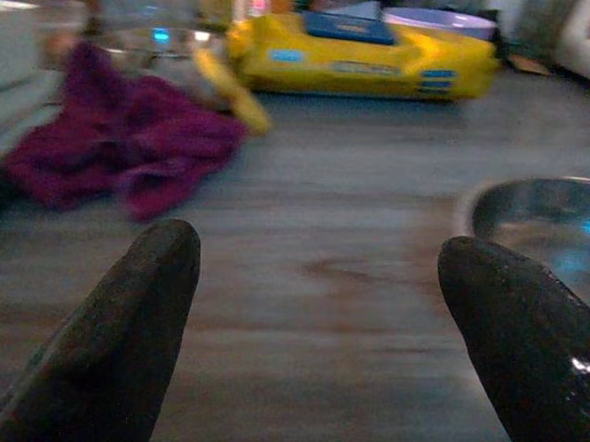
depth at the surface at (351,270):
7.2in
closer: the surface at (142,327) or the surface at (319,225):
the surface at (142,327)
the surface at (500,294) or the surface at (311,374) in front:
the surface at (500,294)
est. distance the surface at (521,262) to the surface at (500,294):
0.4in
the surface at (521,262) distance to camera:
3.1in
camera-to-surface at (241,427) distance:
4.8in
the surface at (142,327) to the surface at (319,225) straight line:
5.9in
